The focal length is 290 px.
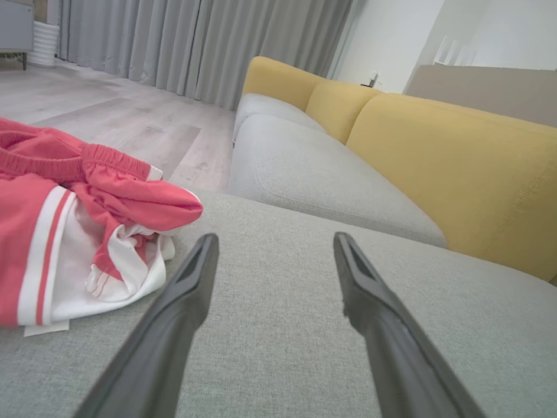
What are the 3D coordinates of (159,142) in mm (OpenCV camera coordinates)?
(-717, -400, 1746)

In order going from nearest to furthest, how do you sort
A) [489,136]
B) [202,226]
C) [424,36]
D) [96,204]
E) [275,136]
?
1. [96,204]
2. [202,226]
3. [489,136]
4. [275,136]
5. [424,36]

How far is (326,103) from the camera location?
222.8 centimetres

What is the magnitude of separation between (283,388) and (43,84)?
9.009 feet

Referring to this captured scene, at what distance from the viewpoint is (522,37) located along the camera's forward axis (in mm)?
1433

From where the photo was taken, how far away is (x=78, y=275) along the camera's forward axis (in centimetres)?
19.8

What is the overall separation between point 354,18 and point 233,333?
12.302 ft

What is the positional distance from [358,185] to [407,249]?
1.164ft

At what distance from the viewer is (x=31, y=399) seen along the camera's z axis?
14.6 cm

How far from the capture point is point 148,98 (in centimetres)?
275.6

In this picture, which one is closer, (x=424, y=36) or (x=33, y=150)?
(x=33, y=150)

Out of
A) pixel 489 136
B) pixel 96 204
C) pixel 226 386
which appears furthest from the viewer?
pixel 489 136

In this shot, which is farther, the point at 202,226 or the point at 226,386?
the point at 202,226

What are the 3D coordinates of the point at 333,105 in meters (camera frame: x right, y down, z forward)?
(0.389, -0.732, 2.075)

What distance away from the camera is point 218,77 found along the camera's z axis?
137.85 inches

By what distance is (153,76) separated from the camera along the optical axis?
3400 mm

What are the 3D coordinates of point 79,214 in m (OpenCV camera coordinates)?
(-0.154, 0.004, 0.218)

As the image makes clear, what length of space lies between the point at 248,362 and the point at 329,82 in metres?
2.640

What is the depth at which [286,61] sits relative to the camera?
11.537ft

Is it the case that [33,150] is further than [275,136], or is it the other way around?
[275,136]

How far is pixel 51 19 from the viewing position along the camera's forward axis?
9.764 ft

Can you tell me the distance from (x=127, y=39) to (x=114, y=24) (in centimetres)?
18.4

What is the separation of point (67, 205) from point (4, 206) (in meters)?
0.037
